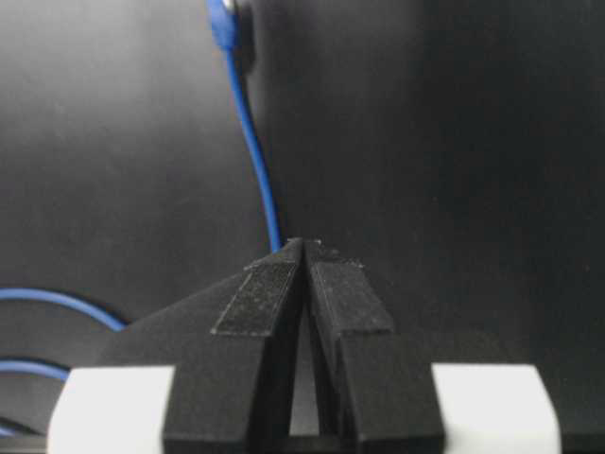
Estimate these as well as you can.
1. Give me the depth of the point at (539, 301).
0.28 meters
2. depth from camera for the point at (246, 232)
0.29 meters
3. In this photo, does the point at (161, 207) lie less than 0.67 meters from the point the shot was taken from? Yes or no?
Yes
